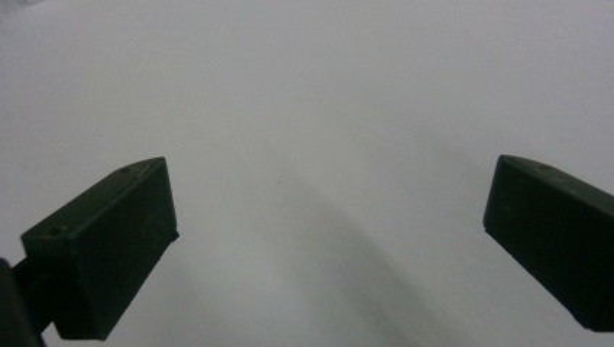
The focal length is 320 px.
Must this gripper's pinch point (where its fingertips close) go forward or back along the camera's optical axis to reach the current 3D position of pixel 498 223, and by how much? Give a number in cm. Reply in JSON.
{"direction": "back", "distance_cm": 2.5}

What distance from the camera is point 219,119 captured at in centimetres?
19.4

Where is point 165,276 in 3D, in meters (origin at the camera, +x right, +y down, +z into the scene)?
(-0.067, 0.049, 0.151)

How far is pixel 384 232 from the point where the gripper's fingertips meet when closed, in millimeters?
56

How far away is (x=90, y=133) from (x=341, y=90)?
15.9 cm

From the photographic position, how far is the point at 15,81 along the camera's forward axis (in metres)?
0.220

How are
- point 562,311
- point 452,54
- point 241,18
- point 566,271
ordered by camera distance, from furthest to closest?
point 241,18, point 452,54, point 562,311, point 566,271

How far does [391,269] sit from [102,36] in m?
0.263

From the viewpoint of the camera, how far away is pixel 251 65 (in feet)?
0.704

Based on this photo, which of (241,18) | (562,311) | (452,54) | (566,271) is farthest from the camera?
(241,18)

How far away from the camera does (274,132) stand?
0.614 feet

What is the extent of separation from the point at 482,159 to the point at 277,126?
11.6 cm

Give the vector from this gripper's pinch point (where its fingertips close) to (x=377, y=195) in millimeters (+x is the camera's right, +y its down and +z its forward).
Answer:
(28, 3, 51)

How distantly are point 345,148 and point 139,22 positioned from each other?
196 millimetres

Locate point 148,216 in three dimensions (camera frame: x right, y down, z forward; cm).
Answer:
(-3.9, 1.0, 7.8)

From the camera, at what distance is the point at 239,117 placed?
0.194m

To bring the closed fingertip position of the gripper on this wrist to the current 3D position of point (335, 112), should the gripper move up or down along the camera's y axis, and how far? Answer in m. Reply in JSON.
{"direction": "up", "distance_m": 0.046}

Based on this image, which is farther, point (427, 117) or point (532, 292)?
point (427, 117)

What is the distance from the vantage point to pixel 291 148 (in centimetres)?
18.1

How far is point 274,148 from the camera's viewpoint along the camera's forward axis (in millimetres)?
182

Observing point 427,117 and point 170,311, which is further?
point 427,117

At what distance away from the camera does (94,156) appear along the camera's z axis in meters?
0.186

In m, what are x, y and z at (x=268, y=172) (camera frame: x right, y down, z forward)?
(-0.020, -0.001, 0.174)

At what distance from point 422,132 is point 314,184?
2.75 inches

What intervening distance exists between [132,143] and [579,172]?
248 mm

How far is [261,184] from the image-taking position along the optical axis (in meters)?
0.171

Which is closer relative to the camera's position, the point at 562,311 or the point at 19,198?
the point at 562,311
